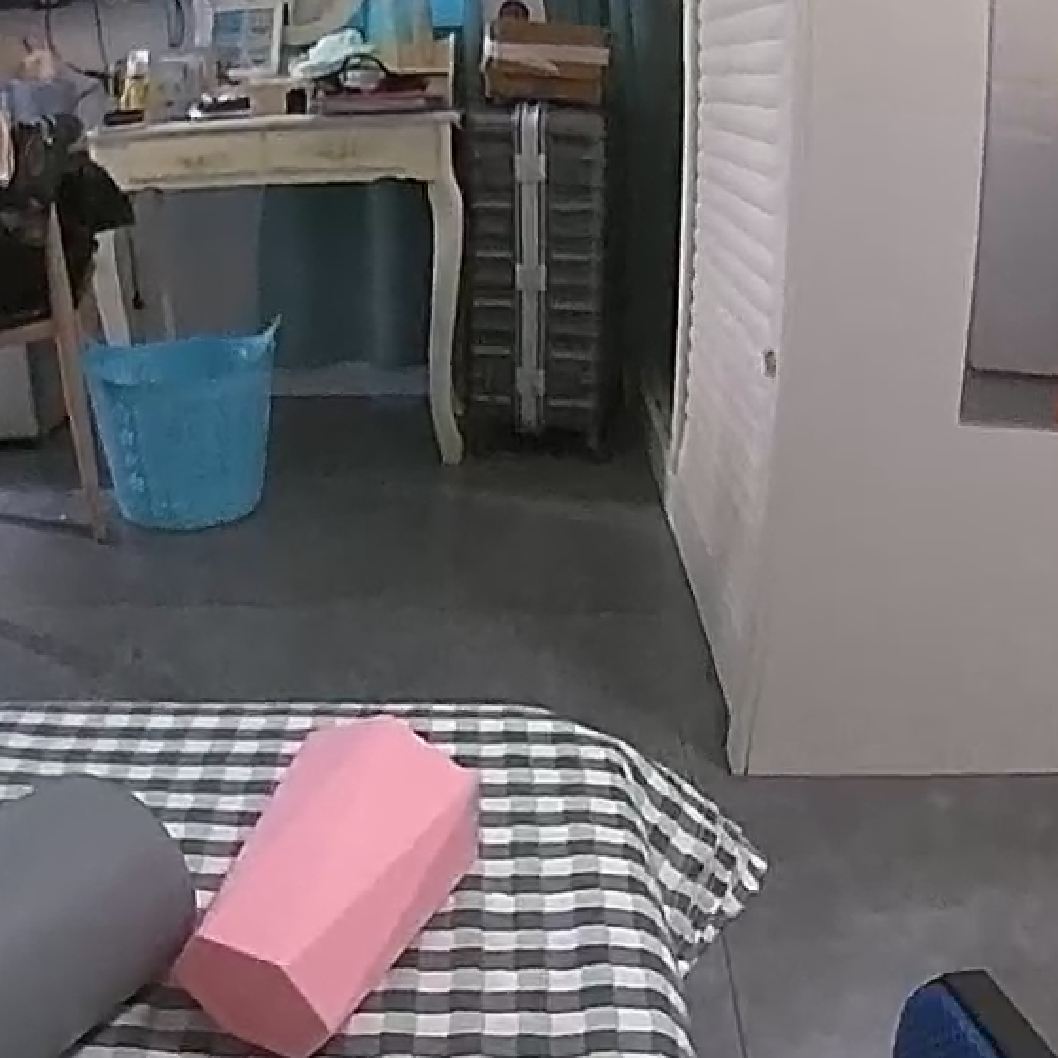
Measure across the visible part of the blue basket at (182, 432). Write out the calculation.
Actual size ≈ 30.4 cm
Edge pixels: (98, 439), (270, 427)
Apparent size = √((270 - 98)² + (439 - 427)²) = 172 px
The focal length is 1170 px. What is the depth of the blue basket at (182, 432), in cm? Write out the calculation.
Depth = focal length · actual size / apparent size = 1170 · 30.4 / 172 = 206.8 cm
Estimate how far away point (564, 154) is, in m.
2.07
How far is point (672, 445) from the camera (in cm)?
199.3
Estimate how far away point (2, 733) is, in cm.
48.6
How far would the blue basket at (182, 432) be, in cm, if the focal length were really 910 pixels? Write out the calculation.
Depth = focal length · actual size / apparent size = 910 · 30.4 / 172 = 160.8 cm
